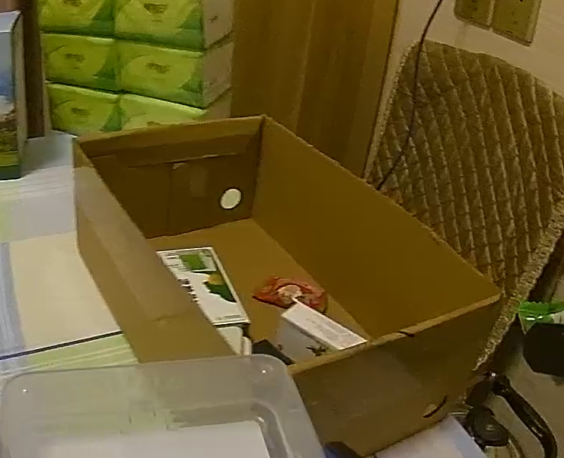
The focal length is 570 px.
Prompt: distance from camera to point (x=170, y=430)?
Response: ~133 millimeters

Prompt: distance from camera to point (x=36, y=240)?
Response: ~577 millimeters

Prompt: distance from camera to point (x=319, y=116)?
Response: ~1091 millimeters

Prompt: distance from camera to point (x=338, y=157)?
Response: ~1173 millimeters

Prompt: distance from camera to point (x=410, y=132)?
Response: ~1013 millimeters

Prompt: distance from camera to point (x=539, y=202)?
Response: ~796 millimeters

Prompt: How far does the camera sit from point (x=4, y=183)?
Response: ~671 millimeters

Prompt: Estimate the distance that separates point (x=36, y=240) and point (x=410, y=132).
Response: ~689 millimeters

